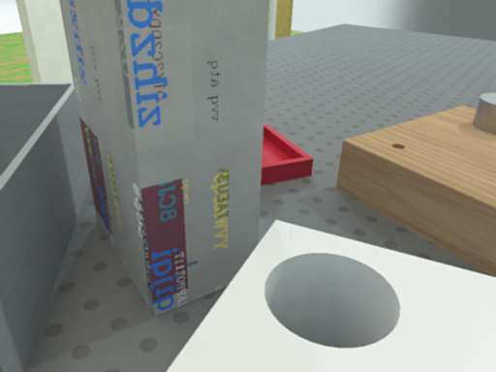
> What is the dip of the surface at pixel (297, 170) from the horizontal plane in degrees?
90
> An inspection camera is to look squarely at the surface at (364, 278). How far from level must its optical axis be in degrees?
0
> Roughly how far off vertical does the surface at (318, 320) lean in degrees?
0
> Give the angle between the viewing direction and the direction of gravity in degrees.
61
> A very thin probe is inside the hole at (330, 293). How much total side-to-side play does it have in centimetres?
4.0
